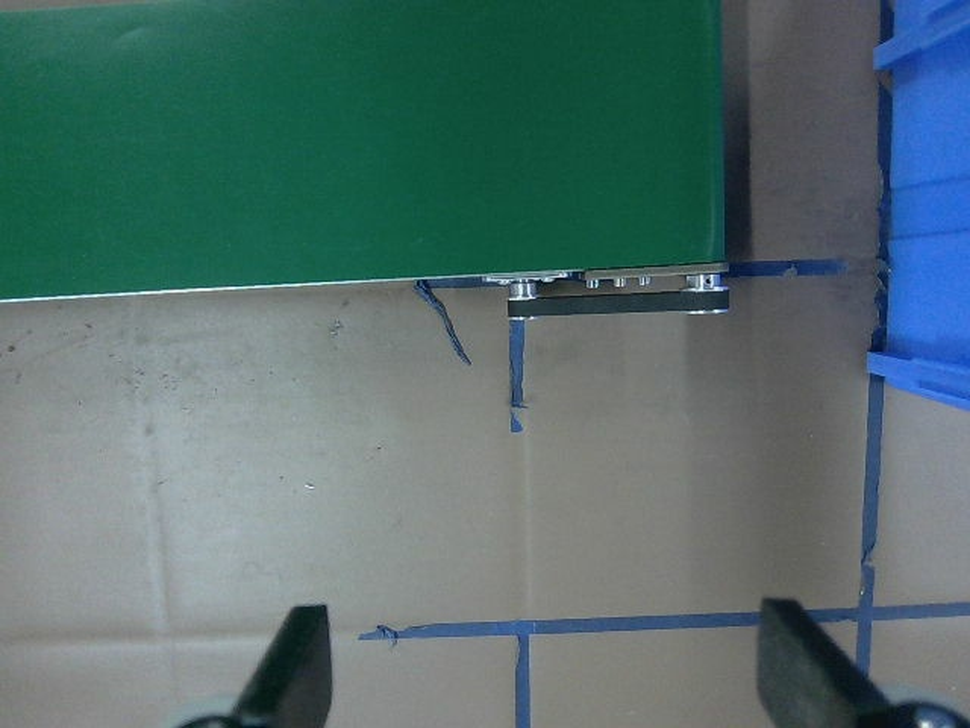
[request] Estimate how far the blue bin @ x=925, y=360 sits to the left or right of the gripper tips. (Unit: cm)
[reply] Estimate: 23.7 centimetres right.
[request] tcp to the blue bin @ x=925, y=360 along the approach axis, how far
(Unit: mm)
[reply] 244 millimetres forward.
